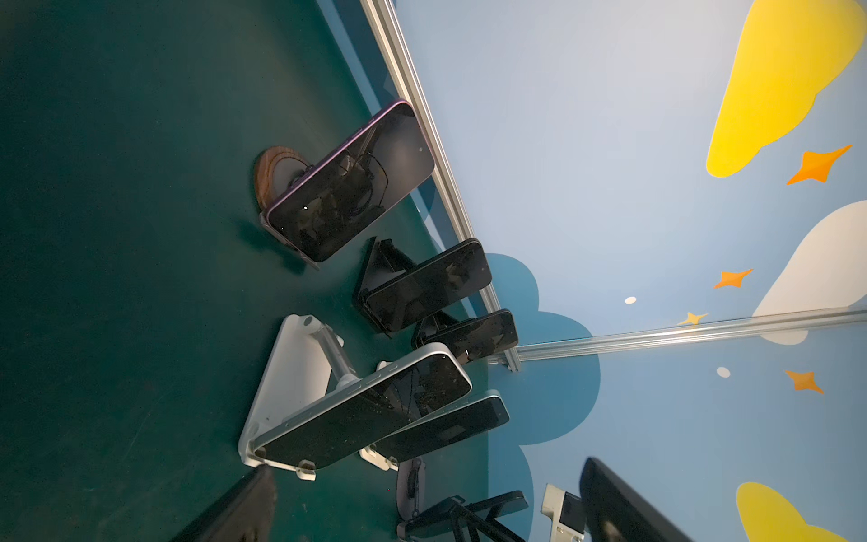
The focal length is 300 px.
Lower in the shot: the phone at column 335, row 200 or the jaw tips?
the jaw tips

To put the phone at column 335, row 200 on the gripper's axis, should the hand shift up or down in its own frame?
up

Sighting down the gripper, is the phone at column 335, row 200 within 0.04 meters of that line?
no

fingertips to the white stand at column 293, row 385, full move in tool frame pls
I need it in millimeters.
left 108 millimeters, down 87 millimeters and forward 123 millimeters

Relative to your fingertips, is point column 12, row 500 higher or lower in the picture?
lower

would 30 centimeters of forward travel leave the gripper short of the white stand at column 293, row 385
no

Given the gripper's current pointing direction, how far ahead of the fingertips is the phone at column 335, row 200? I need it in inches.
7.5 inches

